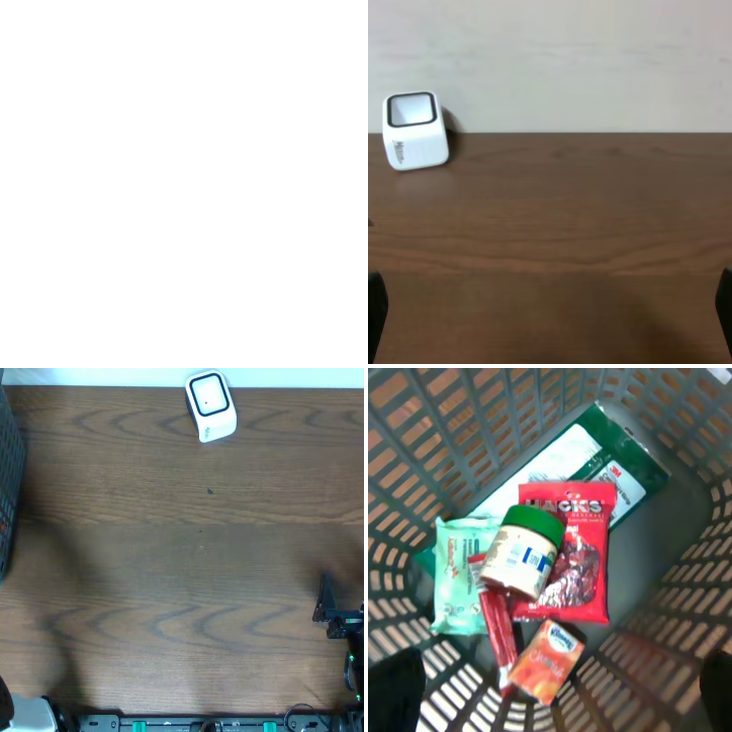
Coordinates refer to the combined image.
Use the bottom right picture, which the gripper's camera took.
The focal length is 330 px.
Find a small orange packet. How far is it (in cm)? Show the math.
Position in the image: (545, 661)
Endpoints: (527, 692), (567, 629)
Size in the image = √((567 − 527)² + (692 − 629)²) = 75 px
Real size ≈ 7.7 cm
Depth = focal length × real size ÷ size in the image = 330 × 7.7 ÷ 75 = 33.9 cm
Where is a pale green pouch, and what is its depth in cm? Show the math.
Position in the image: (450, 570)
Endpoints: (453, 634), (469, 517)
Size in the image = √((469 − 453)² + (634 − 517)²) = 118 px
Real size ≈ 13.0 cm
Depth = focal length × real size ÷ size in the image = 330 × 13.0 ÷ 118 = 36.4 cm
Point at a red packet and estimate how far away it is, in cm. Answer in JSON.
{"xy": [573, 534], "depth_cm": 37.1}
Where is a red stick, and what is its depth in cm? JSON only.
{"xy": [495, 625], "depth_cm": 35.5}
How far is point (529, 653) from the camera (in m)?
0.344
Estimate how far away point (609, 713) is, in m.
0.245
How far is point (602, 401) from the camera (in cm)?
43.5
